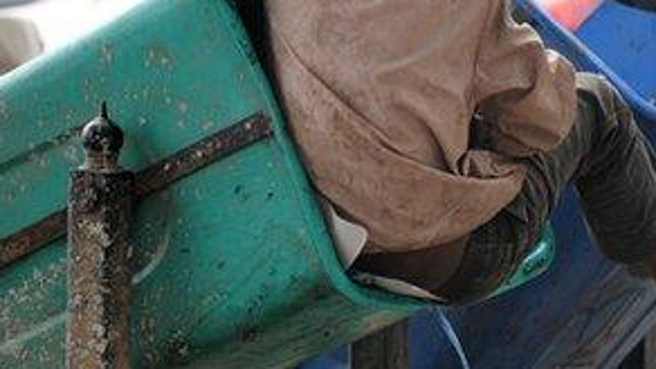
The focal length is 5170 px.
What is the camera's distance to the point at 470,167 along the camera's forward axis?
8.00 metres

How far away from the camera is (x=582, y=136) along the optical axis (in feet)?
27.3

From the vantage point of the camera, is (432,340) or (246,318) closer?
(246,318)

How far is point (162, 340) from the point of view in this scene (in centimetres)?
832

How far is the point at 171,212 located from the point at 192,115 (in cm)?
21

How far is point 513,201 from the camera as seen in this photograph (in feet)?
26.6

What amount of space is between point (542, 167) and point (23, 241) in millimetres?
872

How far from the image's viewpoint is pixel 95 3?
12339 millimetres

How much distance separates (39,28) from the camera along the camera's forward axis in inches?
474

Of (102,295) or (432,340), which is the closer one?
(102,295)

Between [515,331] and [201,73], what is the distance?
1542mm

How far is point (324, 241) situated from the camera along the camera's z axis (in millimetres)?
7898

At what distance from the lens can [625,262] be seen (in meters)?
8.76

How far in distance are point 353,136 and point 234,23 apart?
273mm

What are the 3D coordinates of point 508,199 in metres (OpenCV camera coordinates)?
(0.28, 0.02, 8.01)

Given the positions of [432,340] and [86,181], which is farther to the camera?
[432,340]

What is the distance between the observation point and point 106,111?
319 inches

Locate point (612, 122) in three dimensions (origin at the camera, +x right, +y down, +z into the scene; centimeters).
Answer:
(46, -10, 839)

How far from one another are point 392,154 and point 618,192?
0.74 meters

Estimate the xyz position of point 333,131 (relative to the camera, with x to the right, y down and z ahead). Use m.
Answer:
(0.01, -0.08, 7.90)

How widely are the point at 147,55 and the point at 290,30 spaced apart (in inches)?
9.5
